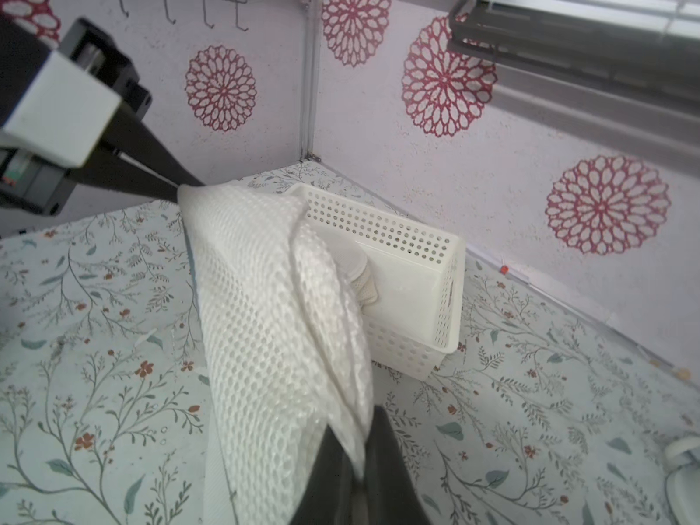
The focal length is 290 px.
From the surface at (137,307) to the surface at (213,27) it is 55 cm.
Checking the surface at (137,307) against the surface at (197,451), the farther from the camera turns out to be the surface at (137,307).
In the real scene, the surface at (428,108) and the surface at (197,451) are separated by 69 cm, point to point.
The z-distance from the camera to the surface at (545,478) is 33 cm.
